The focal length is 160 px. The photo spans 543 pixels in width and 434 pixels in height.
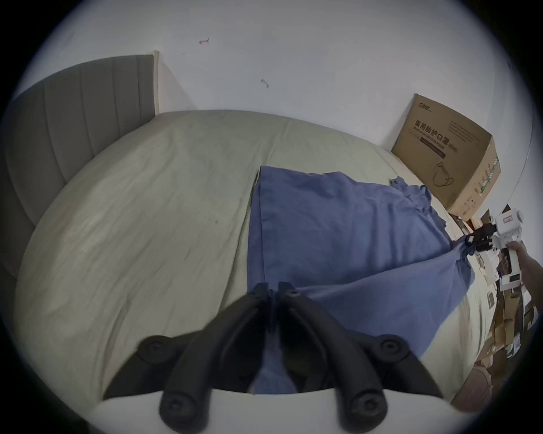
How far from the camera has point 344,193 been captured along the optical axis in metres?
0.28

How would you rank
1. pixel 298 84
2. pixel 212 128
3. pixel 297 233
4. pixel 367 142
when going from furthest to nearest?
pixel 367 142 > pixel 298 84 > pixel 212 128 > pixel 297 233

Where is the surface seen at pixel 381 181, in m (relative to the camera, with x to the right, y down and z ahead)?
(0.331, -0.109, 0.407)

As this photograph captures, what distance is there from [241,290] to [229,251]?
49 mm

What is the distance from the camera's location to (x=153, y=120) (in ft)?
1.73

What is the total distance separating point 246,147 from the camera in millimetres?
371

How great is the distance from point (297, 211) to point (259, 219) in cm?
6.2

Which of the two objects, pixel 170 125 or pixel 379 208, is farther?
pixel 170 125

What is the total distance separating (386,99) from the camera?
24.31 inches

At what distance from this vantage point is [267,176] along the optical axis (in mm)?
283

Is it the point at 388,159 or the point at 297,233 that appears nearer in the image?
the point at 297,233

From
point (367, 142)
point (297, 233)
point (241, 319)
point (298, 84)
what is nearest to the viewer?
point (241, 319)

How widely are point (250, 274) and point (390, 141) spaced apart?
3.980 feet

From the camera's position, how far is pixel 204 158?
0.31 m

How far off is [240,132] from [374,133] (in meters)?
0.87

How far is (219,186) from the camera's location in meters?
0.25

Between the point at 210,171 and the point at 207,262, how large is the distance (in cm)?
18.5

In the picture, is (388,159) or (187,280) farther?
(388,159)

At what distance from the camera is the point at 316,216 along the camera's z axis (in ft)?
0.79

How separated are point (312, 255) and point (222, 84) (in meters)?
0.87

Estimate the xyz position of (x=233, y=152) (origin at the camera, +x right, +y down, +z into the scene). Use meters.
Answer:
(-0.089, -0.152, 0.346)

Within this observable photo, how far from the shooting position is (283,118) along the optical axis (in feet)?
2.27

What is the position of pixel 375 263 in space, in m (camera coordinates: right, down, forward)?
(0.142, 0.062, 0.186)
